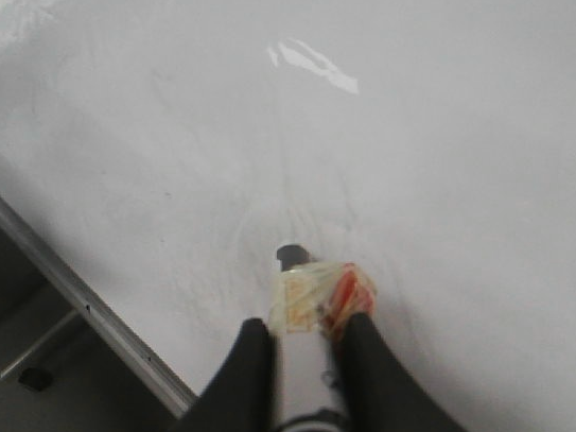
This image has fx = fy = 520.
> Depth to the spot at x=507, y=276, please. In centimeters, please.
19.3 cm
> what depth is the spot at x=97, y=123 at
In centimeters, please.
32.4 cm
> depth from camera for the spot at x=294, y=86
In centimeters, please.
23.7 cm
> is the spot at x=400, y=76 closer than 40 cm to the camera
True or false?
True
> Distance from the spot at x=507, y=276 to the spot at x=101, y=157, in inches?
9.6 in
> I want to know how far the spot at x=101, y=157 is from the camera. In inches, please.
12.8 in
